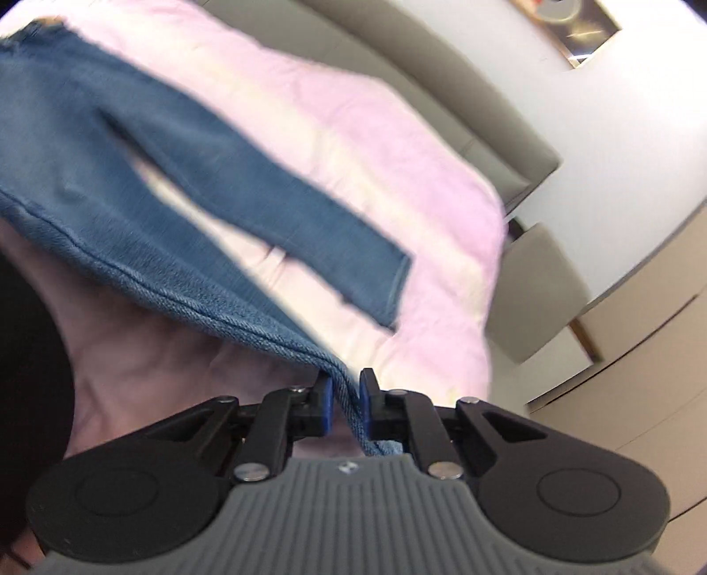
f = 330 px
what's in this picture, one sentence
A gripper is at the edge of a blue denim garment with a sleeve laid out on a bed with pink and cream bedding.
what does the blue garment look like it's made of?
denim
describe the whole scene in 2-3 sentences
It's a bedroom seen at a tilt, with a blue long-sleeved garment spread over pale pink and cream bedding and a black and grey gripper at its near edge. Behind the bed are a grey padded headboard and a white wall with part of a framed picture. A grey piece with a rounded-corner panel stands beside the bed, and there are beige panels on the right.
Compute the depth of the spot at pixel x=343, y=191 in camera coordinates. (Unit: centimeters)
56.8
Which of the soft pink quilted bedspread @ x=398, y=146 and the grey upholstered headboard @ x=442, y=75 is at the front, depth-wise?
soft pink quilted bedspread
